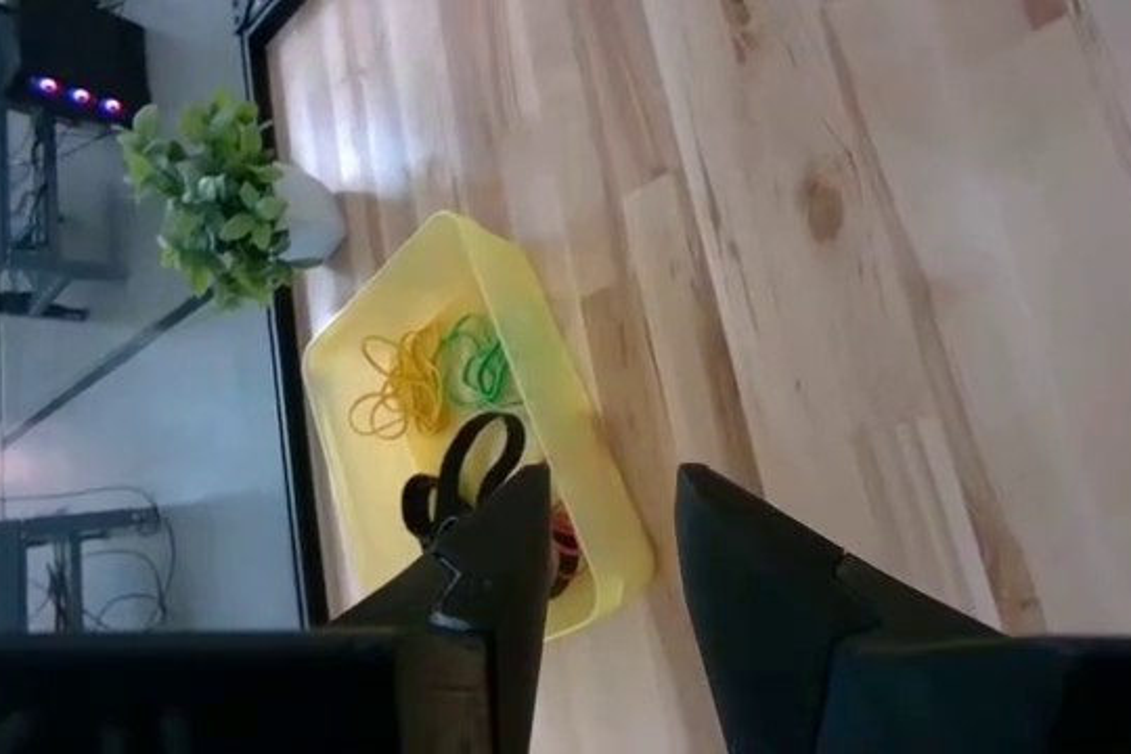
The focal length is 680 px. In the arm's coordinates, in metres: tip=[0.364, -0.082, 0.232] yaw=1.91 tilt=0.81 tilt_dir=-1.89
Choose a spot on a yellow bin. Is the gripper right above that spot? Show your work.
Yellow bin: at (449, 283)
Going straight down, the gripper lands at: (946, 473)
Error right in the picture ~ -0.297 m
Error up in the picture ~ 0.129 m
Picture right, in the arm's axes = (cos(yaw), sin(yaw)) = (cos(1.91), sin(1.91)) = (-0.333, 0.943)
Picture up, in the arm's axes = (-sin(yaw), cos(yaw)) = (-0.943, -0.333)
Move = error right * picture right + error up * picture up = -0.297 * (-0.333, 0.943) + 0.129 * (-0.943, -0.333) = (-0.023, -0.323) m
Goal = tip + move = (0.364, -0.082) + (-0.023, -0.323) = (0.341, -0.405) m
Distance to move = sqrt((-0.023)**2 + (-0.323)**2) = 0.324 m
Lined up (within 0.02 m)? 0.324 >= 0.02, so no
